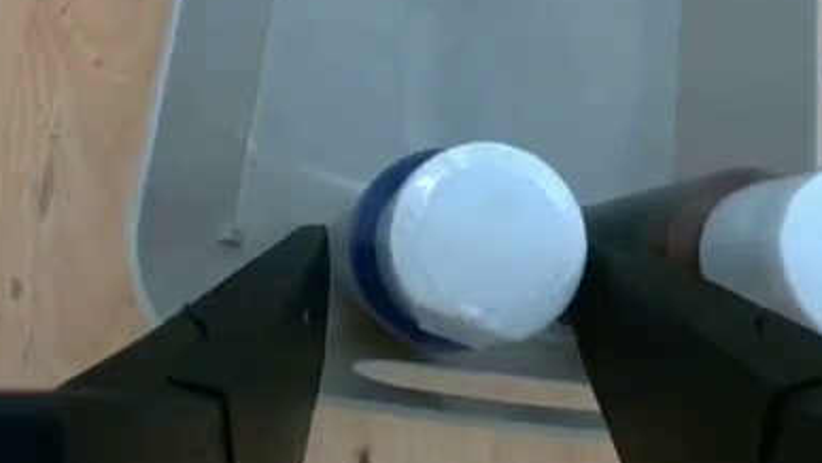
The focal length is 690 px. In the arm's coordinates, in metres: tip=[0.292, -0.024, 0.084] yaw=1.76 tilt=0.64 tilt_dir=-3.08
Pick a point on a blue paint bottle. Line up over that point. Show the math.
Blue paint bottle: at (472, 247)
Where the gripper would land: (444, 252)
Offset right in the picture ≈ 0.000 m
Offset up in the picture ≈ -0.001 m
Picture right, in the arm's axes = (cos(yaw), sin(yaw)) = (cos(1.76), sin(1.76)) = (-0.188, 0.982)
Picture up, in the arm's axes = (-sin(yaw), cos(yaw)) = (-0.982, -0.188)
Move = offset right × picture right + offset up × picture up = 0.000 × (-0.188, 0.982) + (-0.001) × (-0.982, -0.188) = (0.001, 0.000) m
New position = tip + move = (0.292, -0.024) + (0.001, 0.000) = (0.293, -0.024) m
Distance to move = √(0.001² + 0.000²) = 0.001 m
Lined up before moving (within 0.02 m)? 0.001 < 0.02, so yes
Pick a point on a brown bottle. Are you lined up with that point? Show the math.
Brown bottle: at (801, 258)
Where the gripper would land: (444, 252)
Offset right in the picture ≈ 0.046 m
Offset up in the picture ≈ -0.002 m
Picture right, in the arm's axes = (cos(yaw), sin(yaw)) = (cos(1.76), sin(1.76)) = (-0.188, 0.982)
Picture up, in the arm's axes = (-sin(yaw), cos(yaw)) = (-0.982, -0.188)
Move = offset right × picture right + offset up × picture up = 0.046 × (-0.188, 0.982) + (-0.002) × (-0.982, -0.188) = (-0.007, 0.046) m
New position = tip + move = (0.292, -0.024) + (-0.007, 0.046) = (0.285, 0.022) m
Distance to move = √((-0.007)² + 0.046²) = 0.047 m
Lined up (within 0.02 m)? 0.047 ≥ 0.02, so no
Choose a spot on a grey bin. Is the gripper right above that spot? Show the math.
Grey bin: at (228, 24)
Where the gripper would land: (444, 252)
Offset right in the picture ≈ -0.042 m
Offset up in the picture ≈ 0.057 m
Picture right, in the arm's axes = (cos(yaw), sin(yaw)) = (cos(1.76), sin(1.76)) = (-0.188, 0.982)
Picture up, in the arm's axes = (-sin(yaw), cos(yaw)) = (-0.982, -0.188)
Move = offset right × picture right + offset up × picture up = -0.042 × (-0.188, 0.982) + 0.057 × (-0.982, -0.188) = (-0.048, -0.052) m
New position = tip + move = (0.292, -0.024) + (-0.048, -0.052) = (0.244, -0.076) m
Distance to move = √((-0.048)² + (-0.052)²) = 0.071 m
Lined up (within 0.02 m)? 0.071 ≥ 0.02, so no
